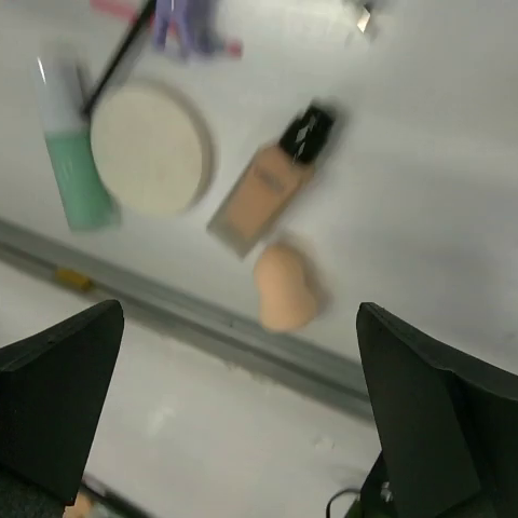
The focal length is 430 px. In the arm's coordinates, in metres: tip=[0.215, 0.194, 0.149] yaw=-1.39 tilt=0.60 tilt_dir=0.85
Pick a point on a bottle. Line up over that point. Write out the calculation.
Bottle: pixel (282, 167)
Spot straight below the gripper: (331, 207)
Offset right in the image ≈ -0.022 m
Offset up in the image ≈ 0.028 m
Image right, in the arm's axes = (cos(yaw), sin(yaw)) = (cos(-1.39), sin(-1.39)) = (0.180, -0.984)
Image up, in the arm's axes = (-sin(yaw), cos(yaw)) = (0.984, 0.180)
Move = offset right × image right + offset up × image up = -0.022 × (0.180, -0.984) + 0.028 × (0.984, 0.180) = (0.024, 0.027) m
New position = tip + move = (0.215, 0.194) + (0.024, 0.027) = (0.239, 0.221) m
Distance to move = √(0.024² + 0.027²) = 0.036 m
Lined up before the move (within 0.02 m)? 0.036 ≥ 0.02, so no
